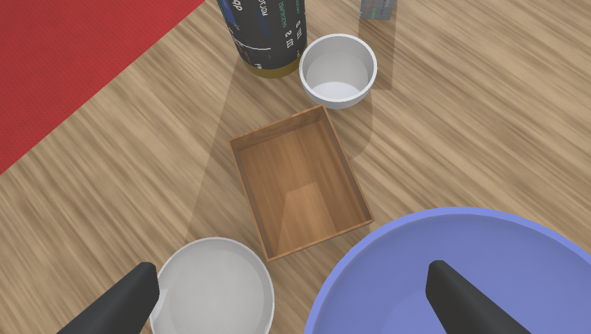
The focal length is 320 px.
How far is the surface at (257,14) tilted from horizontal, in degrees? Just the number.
90
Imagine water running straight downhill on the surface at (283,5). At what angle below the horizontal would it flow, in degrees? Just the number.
90
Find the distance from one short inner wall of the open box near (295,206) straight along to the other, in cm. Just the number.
9.3
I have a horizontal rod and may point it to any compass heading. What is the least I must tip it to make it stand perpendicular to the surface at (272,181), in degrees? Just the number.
90
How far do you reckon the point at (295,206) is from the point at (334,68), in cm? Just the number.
12.6
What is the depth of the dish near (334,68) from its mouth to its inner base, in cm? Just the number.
1.8
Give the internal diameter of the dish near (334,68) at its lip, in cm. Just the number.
5.8
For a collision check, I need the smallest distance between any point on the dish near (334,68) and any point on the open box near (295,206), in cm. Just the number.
0.6
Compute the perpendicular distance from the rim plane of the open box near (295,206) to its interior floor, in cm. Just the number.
2.7
